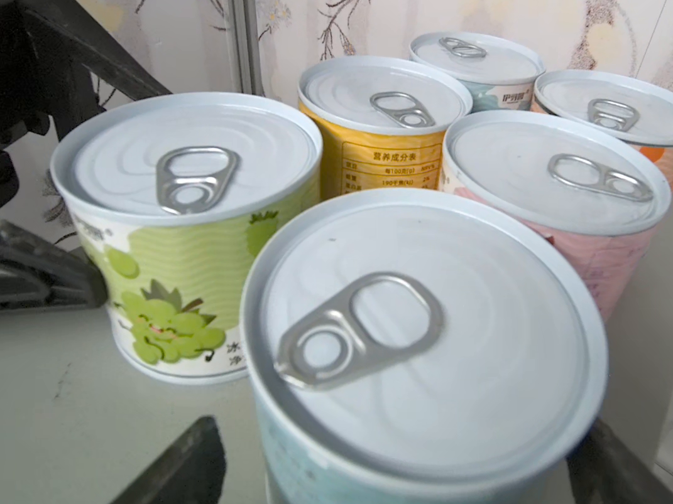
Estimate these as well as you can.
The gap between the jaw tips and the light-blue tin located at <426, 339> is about 27 mm.
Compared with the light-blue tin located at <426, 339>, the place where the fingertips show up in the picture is lower.
